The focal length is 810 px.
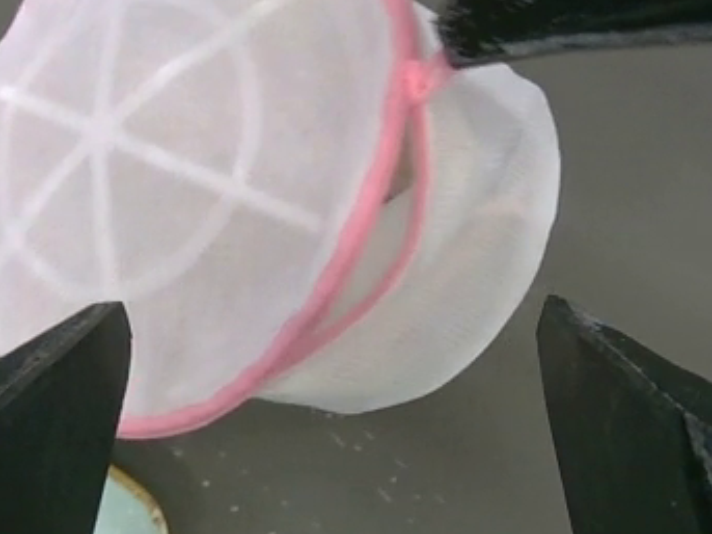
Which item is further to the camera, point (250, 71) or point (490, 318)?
point (490, 318)

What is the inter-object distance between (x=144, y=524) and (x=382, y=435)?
0.093 meters

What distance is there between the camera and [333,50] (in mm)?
200

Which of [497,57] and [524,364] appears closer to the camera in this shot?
[497,57]

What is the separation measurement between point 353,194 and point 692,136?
0.775ft

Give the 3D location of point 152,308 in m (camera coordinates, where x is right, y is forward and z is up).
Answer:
(-0.052, 0.206, -0.010)

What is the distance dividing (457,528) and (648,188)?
166mm

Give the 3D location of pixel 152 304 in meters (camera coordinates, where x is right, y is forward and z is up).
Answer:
(-0.052, 0.206, -0.009)

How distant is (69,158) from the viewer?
0.220m

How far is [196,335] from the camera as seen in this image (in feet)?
0.660

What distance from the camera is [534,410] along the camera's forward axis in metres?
0.317

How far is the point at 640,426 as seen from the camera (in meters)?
0.102

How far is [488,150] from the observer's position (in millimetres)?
243

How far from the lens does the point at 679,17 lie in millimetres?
139

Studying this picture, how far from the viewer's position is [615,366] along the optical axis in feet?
0.365

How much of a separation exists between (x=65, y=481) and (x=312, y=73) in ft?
0.392

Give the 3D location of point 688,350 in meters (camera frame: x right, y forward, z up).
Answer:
(0.131, 0.328, -0.033)

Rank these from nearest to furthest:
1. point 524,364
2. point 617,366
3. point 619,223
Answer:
point 617,366 → point 524,364 → point 619,223

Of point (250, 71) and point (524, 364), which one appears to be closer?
point (250, 71)

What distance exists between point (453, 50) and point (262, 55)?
5.6 cm

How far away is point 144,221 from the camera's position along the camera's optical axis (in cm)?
20.8

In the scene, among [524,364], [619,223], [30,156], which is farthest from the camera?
[619,223]

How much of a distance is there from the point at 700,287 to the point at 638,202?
4.3 cm
